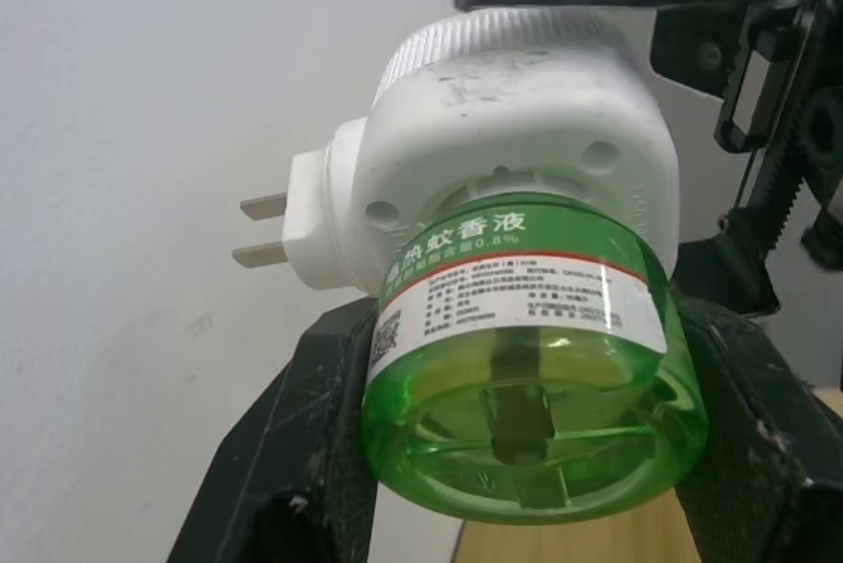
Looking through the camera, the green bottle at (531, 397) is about 6.1 centimetres away.
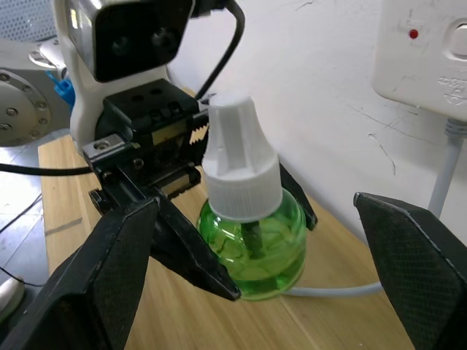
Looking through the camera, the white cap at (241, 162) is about 10.2 centimetres away.
